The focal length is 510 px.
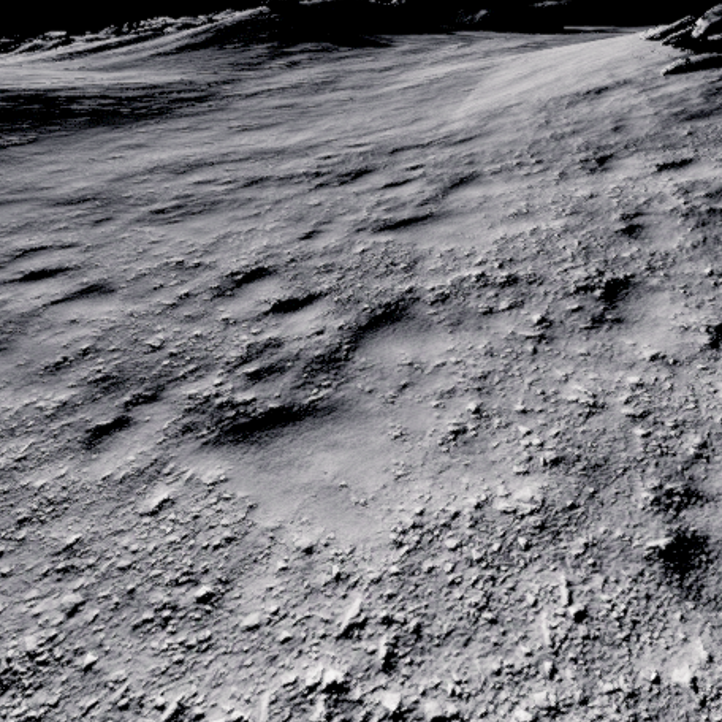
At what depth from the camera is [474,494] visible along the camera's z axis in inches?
131

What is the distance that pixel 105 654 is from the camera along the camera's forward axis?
2.80 metres

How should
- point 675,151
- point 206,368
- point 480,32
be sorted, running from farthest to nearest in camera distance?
1. point 480,32
2. point 675,151
3. point 206,368

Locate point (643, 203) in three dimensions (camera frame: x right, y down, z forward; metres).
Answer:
(3.51, -1.99, 6.29)

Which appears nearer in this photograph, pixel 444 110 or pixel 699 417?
pixel 699 417

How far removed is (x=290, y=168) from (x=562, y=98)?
6292mm

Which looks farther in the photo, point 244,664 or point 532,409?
point 532,409

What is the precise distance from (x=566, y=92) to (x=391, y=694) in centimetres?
1255

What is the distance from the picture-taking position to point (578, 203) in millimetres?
6630

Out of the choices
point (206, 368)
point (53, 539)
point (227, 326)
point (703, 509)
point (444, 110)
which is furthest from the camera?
point (444, 110)

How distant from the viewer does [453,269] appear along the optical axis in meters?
5.71

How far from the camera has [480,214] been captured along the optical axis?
6.89 meters

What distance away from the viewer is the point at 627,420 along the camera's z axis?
3.68m

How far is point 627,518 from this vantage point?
3.08 m

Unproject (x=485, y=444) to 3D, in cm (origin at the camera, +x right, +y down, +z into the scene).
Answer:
(86, 56, 367)

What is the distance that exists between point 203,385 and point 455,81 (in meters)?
15.1

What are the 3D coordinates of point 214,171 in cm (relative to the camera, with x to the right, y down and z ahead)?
(-318, -413, 1050)

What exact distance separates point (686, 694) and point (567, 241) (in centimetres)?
453

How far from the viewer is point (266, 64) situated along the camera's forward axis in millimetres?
23604

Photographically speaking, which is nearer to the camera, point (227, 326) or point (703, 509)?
point (703, 509)

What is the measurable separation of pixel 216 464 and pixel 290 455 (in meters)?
0.56

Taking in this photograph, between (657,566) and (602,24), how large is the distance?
82131 mm

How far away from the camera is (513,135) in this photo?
31.1 ft
